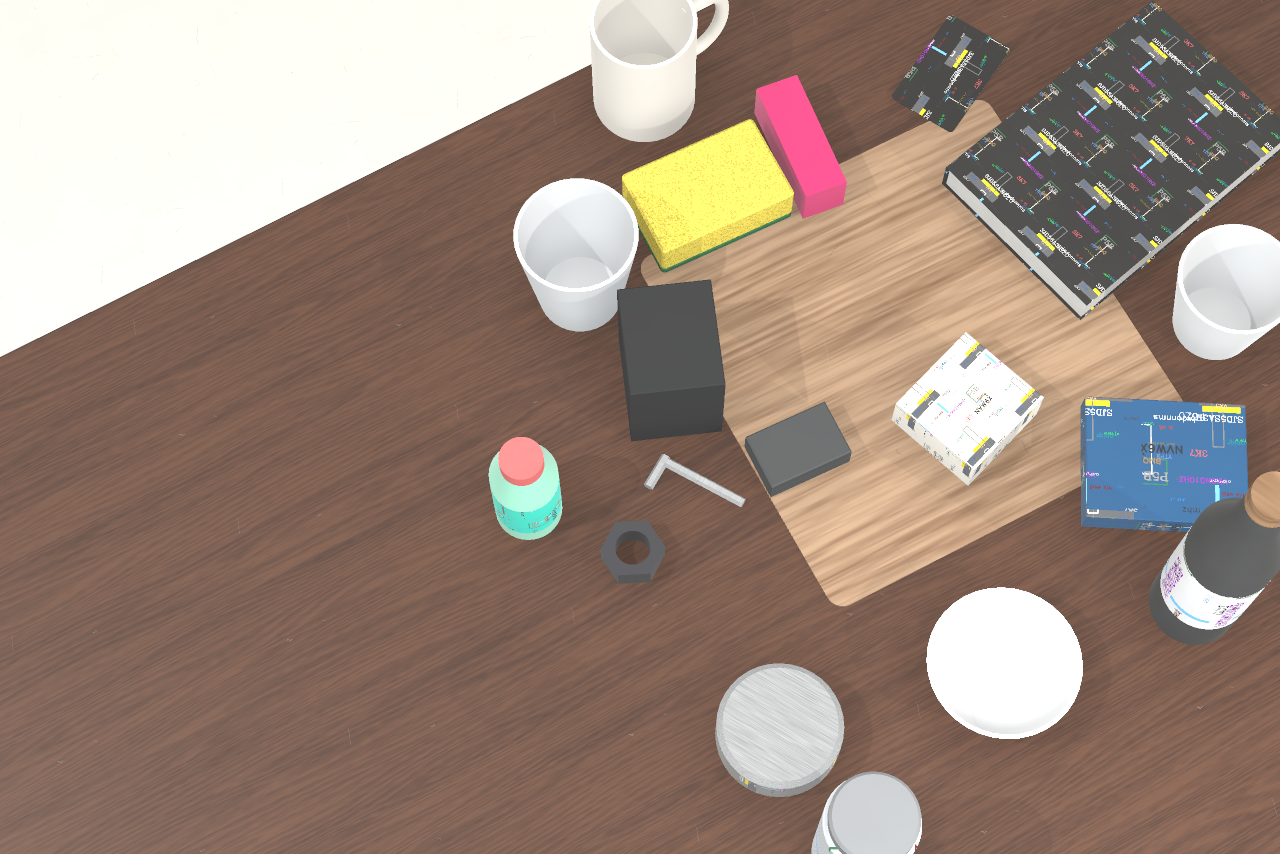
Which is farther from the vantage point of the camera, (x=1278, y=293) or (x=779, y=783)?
(x=1278, y=293)

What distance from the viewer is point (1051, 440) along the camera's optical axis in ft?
5.38

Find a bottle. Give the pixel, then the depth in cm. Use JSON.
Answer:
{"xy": [1220, 565], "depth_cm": 145.3}

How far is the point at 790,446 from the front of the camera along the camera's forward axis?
5.304 ft

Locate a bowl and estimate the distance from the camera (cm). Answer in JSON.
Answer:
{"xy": [1004, 663], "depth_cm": 158.2}

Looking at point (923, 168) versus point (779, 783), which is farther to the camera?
point (923, 168)

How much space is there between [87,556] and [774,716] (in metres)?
0.49

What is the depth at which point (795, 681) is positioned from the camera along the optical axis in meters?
1.55

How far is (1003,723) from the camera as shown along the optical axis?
1560mm

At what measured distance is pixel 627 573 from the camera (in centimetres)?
158.9

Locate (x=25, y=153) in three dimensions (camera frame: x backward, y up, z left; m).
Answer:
(-2.700, 0.318, 0.715)

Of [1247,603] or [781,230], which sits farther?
[781,230]

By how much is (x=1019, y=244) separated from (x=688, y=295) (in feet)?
0.86

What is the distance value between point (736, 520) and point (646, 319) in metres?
0.16

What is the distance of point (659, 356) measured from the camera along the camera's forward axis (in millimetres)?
1566

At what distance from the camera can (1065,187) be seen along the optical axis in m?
1.68

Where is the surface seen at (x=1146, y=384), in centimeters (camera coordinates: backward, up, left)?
(-165.6, 3.0, -36.1)

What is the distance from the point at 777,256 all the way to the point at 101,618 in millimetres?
545

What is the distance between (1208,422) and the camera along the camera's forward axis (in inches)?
63.82
